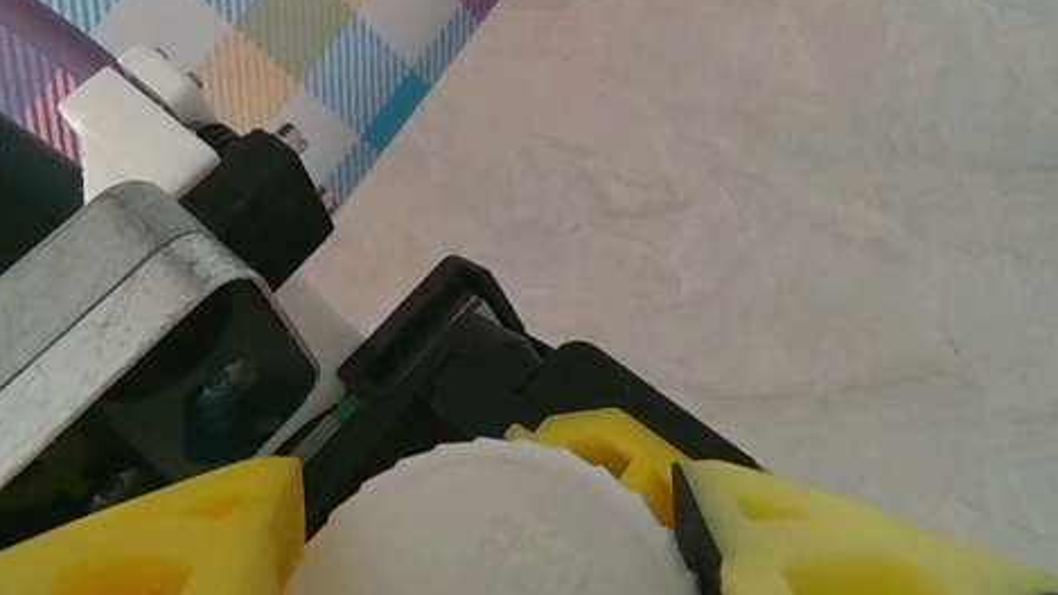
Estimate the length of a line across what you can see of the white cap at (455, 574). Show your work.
Actual span ≈ 3.5 cm
Edges: (294, 574), (689, 574)
Span in the image = 689 − 294 = 395 px
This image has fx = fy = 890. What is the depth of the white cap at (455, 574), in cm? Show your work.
Distance = focal length × actual span ÷ span in the image = 890 × 3.5 ÷ 395 = 7.9 cm
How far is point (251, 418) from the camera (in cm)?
12.4
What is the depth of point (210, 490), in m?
0.080
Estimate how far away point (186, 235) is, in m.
0.106
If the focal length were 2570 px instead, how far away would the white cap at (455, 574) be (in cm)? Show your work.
Distance = focal length × actual span ÷ span in the image = 2570 × 3.5 ÷ 395 = 22.8 cm
